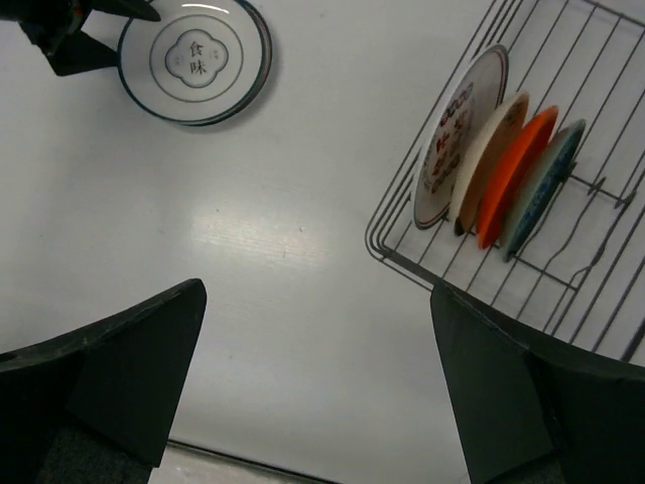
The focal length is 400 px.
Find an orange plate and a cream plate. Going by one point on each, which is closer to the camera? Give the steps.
Orange plate: at (531, 141), depth ≈ 33.1 cm
Cream plate: at (478, 95), depth ≈ 38.2 cm
Depths: 33.1 < 38.2
Closer: orange plate
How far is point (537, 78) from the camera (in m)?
0.47
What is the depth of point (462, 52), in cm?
48.3
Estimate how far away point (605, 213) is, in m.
0.45
